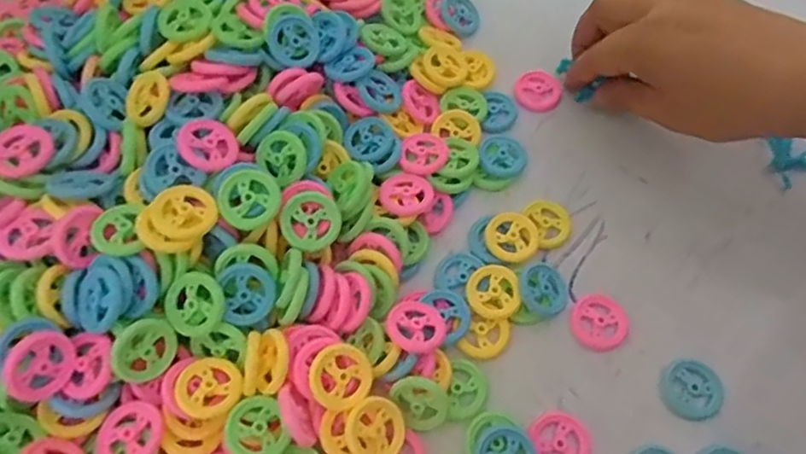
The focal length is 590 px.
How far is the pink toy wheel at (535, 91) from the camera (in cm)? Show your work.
Edges: (513, 90), (563, 90)
Actual size ≈ 3.2 cm
Apparent size = 563 − 513 = 50 px
Distance = focal length × actual size ÷ apparent size = 590 × 3.2 ÷ 50 = 37.8 cm
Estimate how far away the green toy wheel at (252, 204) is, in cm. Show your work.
Edges: (215, 199), (281, 199)
Actual size ≈ 3.2 cm
Apparent size = 281 − 215 = 66 px
Distance = focal length × actual size ÷ apparent size = 590 × 3.2 ÷ 66 = 28.6 cm
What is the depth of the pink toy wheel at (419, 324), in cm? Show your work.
Edges: (384, 327), (447, 327)
Actual size ≈ 3.1 cm
Apparent size = 447 − 384 = 63 px
Distance = focal length × actual size ÷ apparent size = 590 × 3.1 ÷ 63 = 29.0 cm
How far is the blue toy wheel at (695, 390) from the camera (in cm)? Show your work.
Edges: (659, 390), (723, 390)
Actual size ≈ 3.2 cm
Apparent size = 723 − 659 = 64 px
Distance = focal length × actual size ÷ apparent size = 590 × 3.2 ÷ 64 = 29.5 cm
